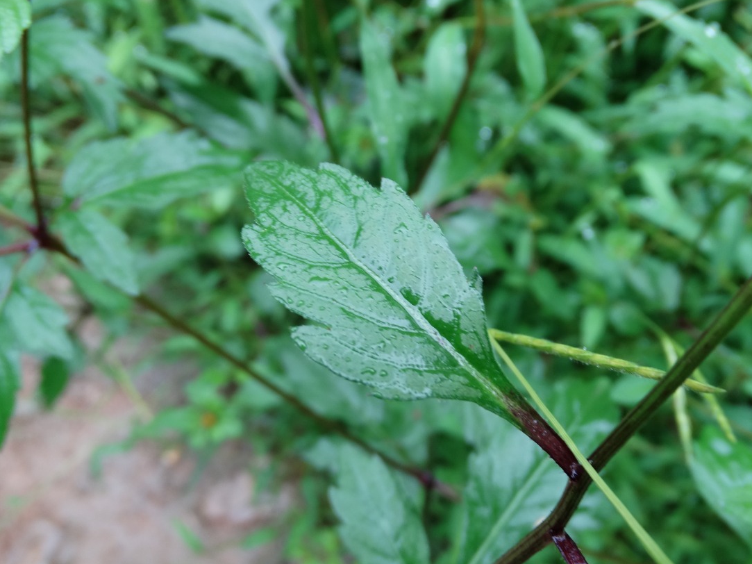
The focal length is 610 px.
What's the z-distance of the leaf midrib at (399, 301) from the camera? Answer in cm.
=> ~11.2 cm
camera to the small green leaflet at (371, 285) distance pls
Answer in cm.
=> ~11.3 cm
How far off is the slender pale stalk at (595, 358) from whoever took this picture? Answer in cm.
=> ~10.4 cm
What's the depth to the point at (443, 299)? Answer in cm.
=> ~11.2 cm
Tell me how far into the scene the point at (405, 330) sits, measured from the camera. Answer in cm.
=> ~11.2 cm
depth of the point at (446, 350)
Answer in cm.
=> ~11.2 cm
